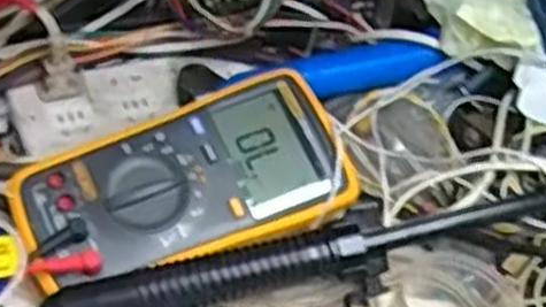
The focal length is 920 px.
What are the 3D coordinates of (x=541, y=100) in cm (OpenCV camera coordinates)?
(15.7, -3.1, 53.7)

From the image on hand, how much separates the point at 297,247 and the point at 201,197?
0.202ft

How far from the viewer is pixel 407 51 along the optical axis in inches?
23.46

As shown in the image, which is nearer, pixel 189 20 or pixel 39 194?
pixel 39 194

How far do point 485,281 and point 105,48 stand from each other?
0.28 m

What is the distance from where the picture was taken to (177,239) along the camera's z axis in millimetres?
480

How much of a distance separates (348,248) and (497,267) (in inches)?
3.67

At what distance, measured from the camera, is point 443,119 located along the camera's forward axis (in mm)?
578

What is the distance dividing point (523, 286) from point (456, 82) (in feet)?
0.54

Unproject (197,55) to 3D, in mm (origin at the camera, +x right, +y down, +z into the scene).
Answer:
(-51, -66, 623)

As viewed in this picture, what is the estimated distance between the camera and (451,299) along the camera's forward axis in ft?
1.65

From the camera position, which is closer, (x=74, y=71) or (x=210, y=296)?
(x=210, y=296)

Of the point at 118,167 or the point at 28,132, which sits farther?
the point at 28,132

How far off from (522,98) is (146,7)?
10.43 inches

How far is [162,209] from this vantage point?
483 mm

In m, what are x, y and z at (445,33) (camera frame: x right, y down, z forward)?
(0.109, -0.076, 0.584)

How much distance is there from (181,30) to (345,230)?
224 mm

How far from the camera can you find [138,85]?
0.61 metres

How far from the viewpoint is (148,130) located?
0.50 metres

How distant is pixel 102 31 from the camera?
0.62m

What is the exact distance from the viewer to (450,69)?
0.60 meters
